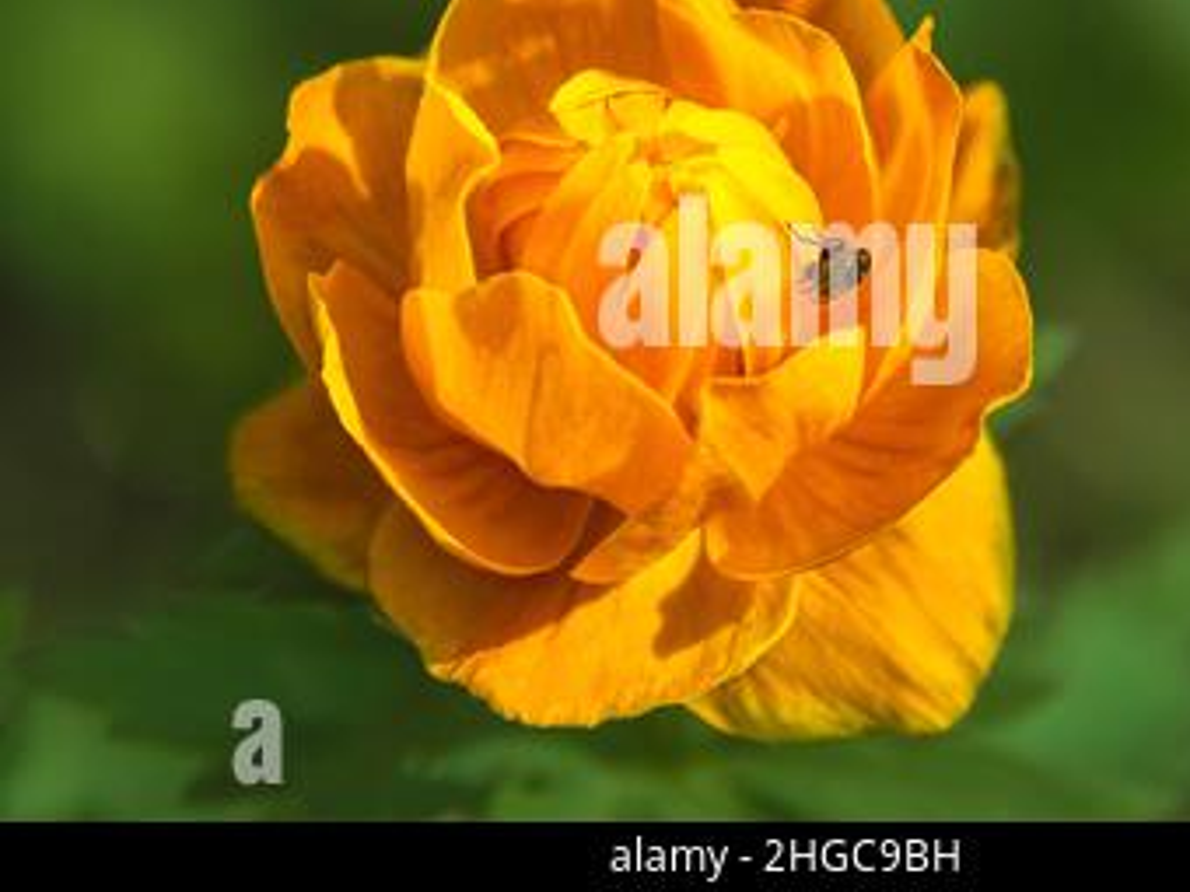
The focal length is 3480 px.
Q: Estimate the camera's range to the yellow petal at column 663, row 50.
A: 206 millimetres.
